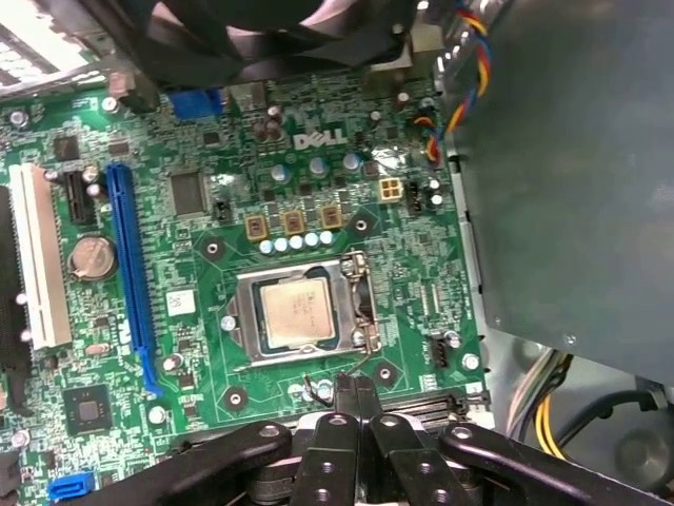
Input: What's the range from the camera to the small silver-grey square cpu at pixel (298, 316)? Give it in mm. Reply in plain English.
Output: Its depth is about 202 millimeters.
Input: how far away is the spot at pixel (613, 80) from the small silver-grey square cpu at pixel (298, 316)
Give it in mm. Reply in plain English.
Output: That's roughly 150 millimeters.
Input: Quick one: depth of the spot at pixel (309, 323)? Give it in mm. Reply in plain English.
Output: Depth: 202 millimeters.
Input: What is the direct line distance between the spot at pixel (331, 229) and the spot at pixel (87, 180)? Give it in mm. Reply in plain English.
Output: 117 millimeters
